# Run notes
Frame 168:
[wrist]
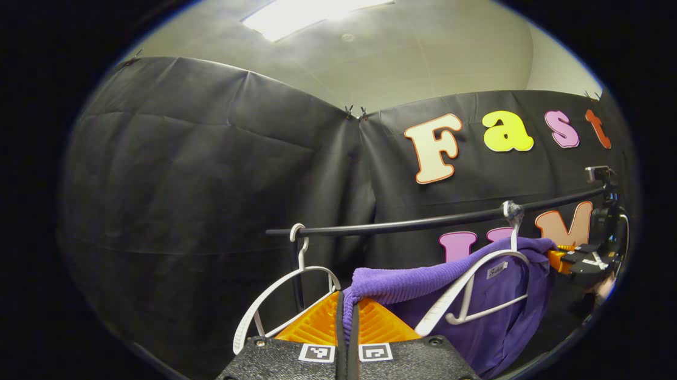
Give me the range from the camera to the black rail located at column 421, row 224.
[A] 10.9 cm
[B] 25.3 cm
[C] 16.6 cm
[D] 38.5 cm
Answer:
[B]
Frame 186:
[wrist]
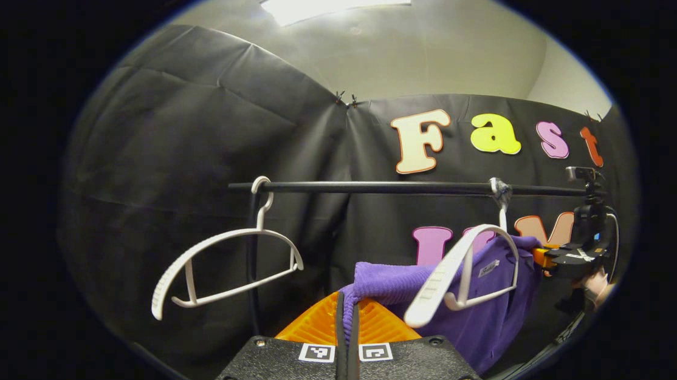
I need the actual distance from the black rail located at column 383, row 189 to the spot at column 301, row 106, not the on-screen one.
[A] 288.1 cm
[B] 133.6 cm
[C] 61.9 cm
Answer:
[C]
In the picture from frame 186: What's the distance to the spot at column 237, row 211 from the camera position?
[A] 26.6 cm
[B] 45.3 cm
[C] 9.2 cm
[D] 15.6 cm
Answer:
[B]
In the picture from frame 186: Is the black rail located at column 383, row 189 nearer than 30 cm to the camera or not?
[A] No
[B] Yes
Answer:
[B]
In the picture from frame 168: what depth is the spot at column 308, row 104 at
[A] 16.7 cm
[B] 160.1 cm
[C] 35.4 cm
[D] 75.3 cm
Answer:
[D]
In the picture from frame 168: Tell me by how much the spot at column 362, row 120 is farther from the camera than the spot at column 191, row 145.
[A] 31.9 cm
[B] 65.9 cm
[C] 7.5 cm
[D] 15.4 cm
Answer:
[B]
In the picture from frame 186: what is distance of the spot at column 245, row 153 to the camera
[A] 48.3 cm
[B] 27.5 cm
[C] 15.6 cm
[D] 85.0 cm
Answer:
[A]
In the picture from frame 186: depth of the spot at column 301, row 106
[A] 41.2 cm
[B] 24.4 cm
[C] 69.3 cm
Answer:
[C]
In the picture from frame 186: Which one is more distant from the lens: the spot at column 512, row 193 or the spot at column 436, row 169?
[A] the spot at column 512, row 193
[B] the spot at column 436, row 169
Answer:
[B]
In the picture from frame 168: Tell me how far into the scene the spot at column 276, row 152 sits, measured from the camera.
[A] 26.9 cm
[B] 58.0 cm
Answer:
[B]
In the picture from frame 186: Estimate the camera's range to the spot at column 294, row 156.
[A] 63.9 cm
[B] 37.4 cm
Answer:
[A]
